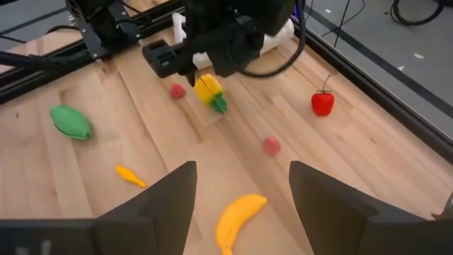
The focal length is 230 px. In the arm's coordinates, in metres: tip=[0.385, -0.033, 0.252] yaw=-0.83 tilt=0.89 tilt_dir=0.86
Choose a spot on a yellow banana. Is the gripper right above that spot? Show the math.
Yellow banana: at (239, 216)
Where the gripper would land: (256, 230)
Error right in the picture ≈ -0.023 m
Error up in the picture ≈ 0.015 m
Picture right, in the arm's axes = (cos(yaw), sin(yaw)) = (cos(-0.83), sin(-0.83)) = (0.675, -0.738)
Picture up, in the arm's axes = (-sin(yaw), cos(yaw)) = (0.738, 0.675)
Move = error right · picture right + error up · picture up = -0.023 · (0.675, -0.738) + 0.015 · (0.738, 0.675) = (-0.004, 0.027) m
Goal = tip + move = (0.385, -0.033) + (-0.004, 0.027) = (0.381, -0.006) m
Distance to move = √((-0.004)² + 0.027²) = 0.027 m
Lined up (within 0.02 m)? 0.027 ≥ 0.02, so no
